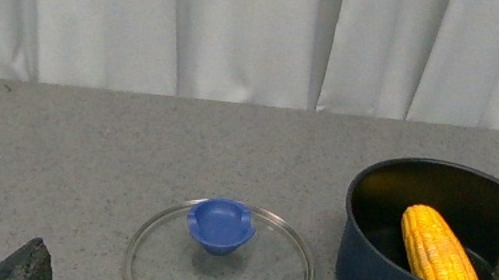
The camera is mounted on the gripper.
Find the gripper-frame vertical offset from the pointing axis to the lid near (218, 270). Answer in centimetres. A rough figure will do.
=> 26 centimetres down
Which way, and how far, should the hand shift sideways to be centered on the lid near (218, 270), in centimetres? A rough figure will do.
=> 1 centimetre left
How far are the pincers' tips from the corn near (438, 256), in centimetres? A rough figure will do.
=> 37 centimetres
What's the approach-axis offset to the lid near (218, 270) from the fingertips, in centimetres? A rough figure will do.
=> 29 centimetres
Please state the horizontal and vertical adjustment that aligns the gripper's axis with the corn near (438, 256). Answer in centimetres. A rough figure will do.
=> 16 centimetres right / 21 centimetres down
